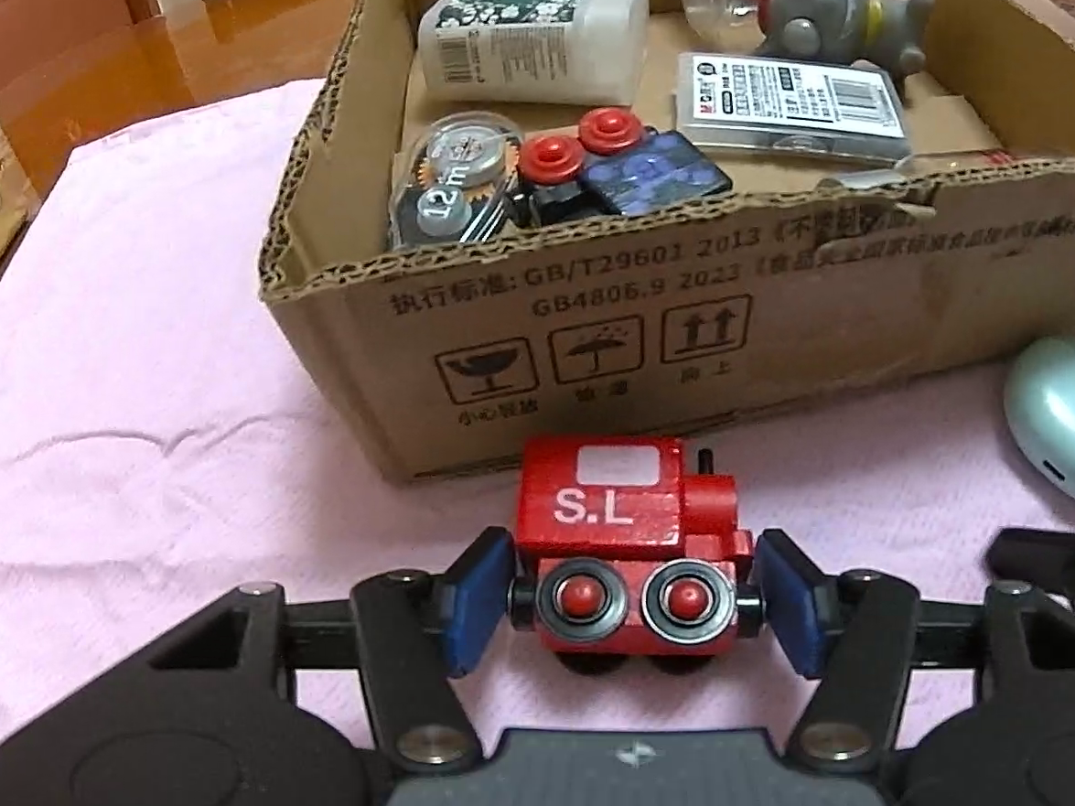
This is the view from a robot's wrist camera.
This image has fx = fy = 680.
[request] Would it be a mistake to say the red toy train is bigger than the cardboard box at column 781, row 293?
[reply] Yes.
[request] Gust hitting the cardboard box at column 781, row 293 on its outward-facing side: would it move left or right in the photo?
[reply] Left.
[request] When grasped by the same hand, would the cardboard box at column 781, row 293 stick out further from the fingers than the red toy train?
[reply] Yes.
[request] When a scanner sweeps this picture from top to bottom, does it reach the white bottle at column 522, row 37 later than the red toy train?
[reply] No.
